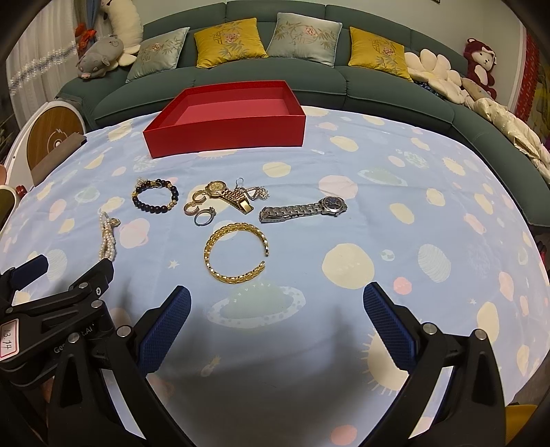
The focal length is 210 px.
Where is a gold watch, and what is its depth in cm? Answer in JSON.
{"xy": [226, 194], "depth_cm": 22.8}
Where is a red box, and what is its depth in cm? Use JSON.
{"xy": [223, 132], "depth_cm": 26.9}
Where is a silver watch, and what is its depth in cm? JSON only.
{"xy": [304, 207], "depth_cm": 21.7}
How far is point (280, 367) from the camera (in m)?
0.12
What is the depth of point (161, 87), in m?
0.78
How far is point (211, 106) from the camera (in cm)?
41.3
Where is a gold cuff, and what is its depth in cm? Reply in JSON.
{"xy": [236, 253], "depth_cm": 18.4}
